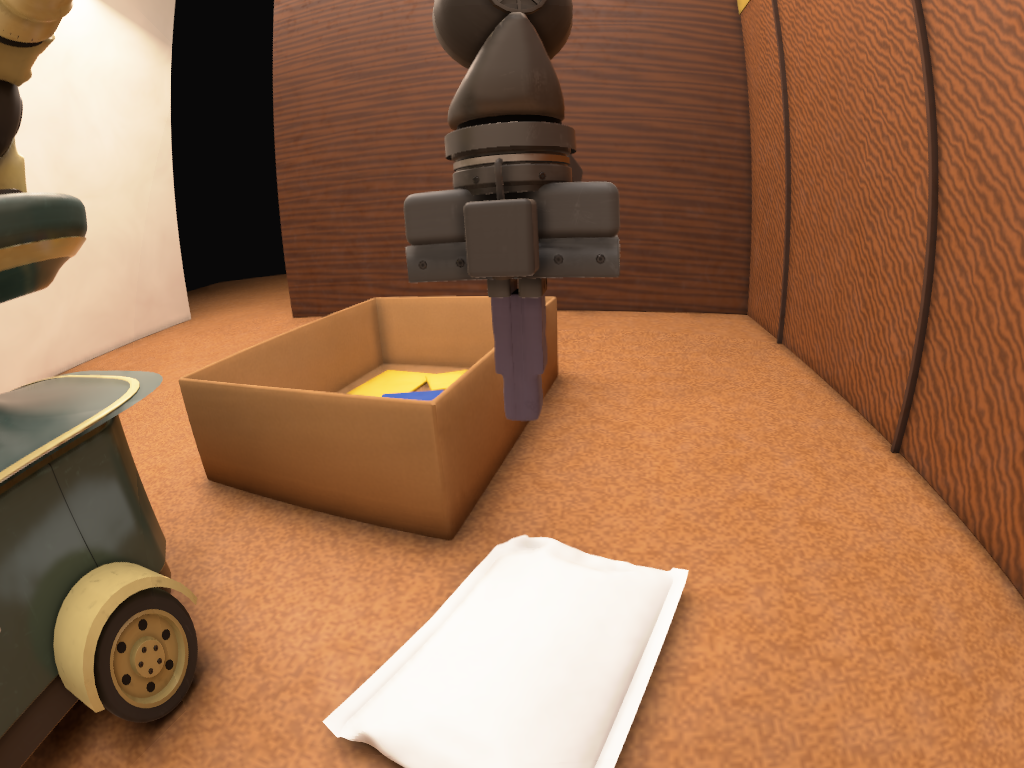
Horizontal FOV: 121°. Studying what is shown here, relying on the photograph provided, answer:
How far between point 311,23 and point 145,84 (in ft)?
3.46

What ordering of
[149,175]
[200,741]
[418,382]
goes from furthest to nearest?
[149,175], [418,382], [200,741]

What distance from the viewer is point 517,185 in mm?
219

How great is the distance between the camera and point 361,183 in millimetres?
1693

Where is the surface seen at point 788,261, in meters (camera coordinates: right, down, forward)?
(0.773, -0.342, 1.169)

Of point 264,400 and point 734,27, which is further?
point 734,27

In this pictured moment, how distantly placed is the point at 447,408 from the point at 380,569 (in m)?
0.20

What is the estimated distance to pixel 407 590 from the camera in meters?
0.47

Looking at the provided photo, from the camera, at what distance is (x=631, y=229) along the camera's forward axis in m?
1.58

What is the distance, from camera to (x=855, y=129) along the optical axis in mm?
702

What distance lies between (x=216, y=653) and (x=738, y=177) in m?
1.81

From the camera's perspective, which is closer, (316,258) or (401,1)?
(401,1)

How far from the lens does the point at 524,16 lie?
0.18 meters

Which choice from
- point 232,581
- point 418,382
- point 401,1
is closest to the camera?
point 232,581

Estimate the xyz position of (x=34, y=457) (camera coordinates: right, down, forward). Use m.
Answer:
(-0.354, 0.054, 0.230)

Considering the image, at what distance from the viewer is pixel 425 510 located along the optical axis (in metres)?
0.55

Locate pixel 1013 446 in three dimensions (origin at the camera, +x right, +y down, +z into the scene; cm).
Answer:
(61.1, 7.6, 35.7)

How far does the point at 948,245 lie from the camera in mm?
483

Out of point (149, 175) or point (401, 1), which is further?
point (149, 175)

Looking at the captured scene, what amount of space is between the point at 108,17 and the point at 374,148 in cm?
170.0

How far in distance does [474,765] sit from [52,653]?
1.137 ft

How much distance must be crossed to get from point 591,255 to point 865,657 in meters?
0.44

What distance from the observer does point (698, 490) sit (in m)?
0.62
